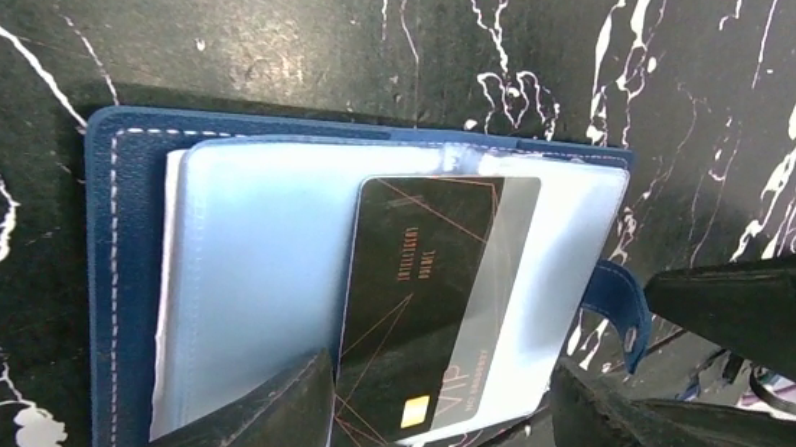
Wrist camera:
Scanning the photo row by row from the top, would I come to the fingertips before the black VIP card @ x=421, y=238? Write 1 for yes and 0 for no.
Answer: 0
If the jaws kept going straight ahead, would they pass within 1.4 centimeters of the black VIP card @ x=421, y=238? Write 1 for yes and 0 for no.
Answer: 0
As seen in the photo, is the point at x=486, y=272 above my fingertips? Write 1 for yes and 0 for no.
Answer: 1
